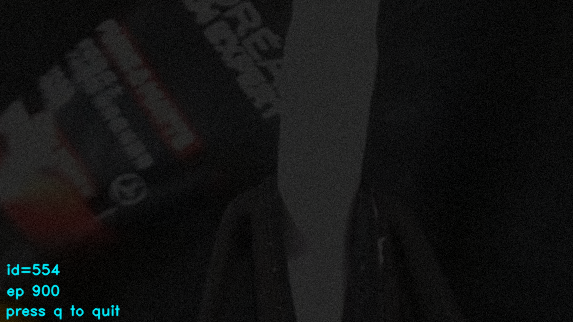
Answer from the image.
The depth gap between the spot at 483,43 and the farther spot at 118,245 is 0.044m.
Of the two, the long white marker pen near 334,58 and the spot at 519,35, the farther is the spot at 519,35.
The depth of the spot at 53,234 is 0.178m.
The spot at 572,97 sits 0.167m from the camera.
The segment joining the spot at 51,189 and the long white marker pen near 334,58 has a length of 0.106m.
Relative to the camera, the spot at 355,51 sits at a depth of 0.104m.
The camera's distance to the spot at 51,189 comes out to 0.176m.
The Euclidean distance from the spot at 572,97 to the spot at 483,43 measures 0.027m.
